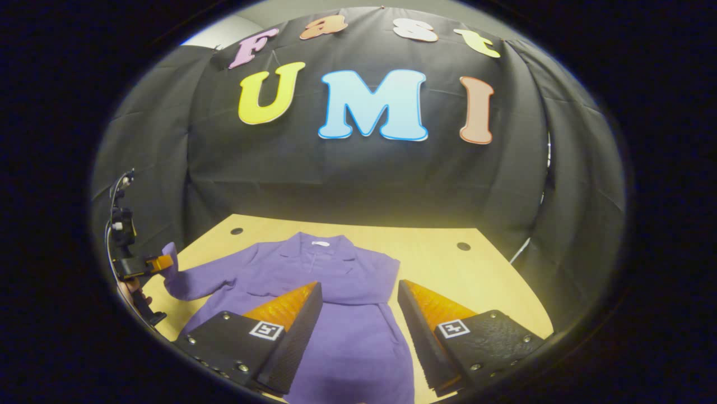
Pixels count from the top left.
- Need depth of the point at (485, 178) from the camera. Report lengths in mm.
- around 557 mm
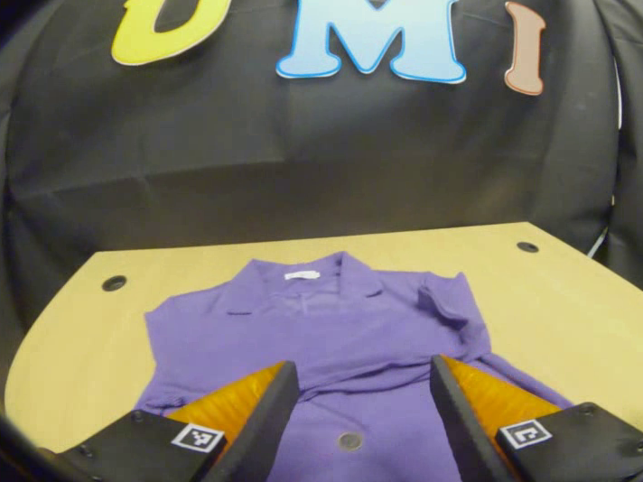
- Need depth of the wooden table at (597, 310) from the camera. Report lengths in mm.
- around 291 mm
